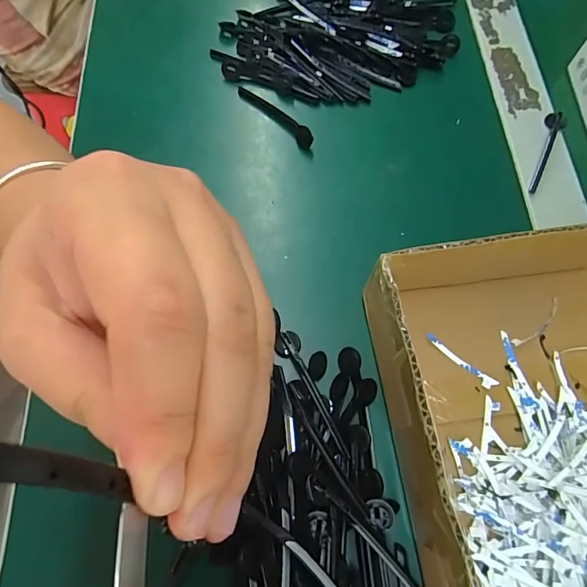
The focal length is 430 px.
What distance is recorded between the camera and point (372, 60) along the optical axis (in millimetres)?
318

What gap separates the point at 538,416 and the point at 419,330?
0.241 ft

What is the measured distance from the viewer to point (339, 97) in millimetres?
308

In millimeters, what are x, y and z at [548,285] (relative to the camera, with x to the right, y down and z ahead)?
(149, -4, 251)

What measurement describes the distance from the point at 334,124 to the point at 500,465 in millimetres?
236

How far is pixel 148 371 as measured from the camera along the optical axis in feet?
0.27

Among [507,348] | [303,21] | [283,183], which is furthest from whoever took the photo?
[303,21]

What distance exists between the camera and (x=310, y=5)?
1.094ft

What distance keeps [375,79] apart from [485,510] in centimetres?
28.4

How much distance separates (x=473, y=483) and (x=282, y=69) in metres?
0.29

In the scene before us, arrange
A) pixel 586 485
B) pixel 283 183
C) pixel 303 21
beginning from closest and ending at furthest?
pixel 586 485
pixel 283 183
pixel 303 21

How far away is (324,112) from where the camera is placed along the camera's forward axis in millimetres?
309

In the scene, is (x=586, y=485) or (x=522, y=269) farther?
(x=522, y=269)

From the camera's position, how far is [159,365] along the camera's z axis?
83 millimetres

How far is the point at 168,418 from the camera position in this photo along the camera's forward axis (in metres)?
0.09

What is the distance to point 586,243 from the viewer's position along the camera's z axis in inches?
8.83

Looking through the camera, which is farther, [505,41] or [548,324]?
[505,41]

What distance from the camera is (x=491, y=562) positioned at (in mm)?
190

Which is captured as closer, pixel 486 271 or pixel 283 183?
pixel 486 271

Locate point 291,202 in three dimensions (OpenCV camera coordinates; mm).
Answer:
(-2, -59, 278)

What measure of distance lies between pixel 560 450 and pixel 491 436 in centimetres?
3.2

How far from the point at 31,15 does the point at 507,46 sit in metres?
0.58

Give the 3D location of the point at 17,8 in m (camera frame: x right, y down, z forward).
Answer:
(-0.356, -0.368, 0.555)
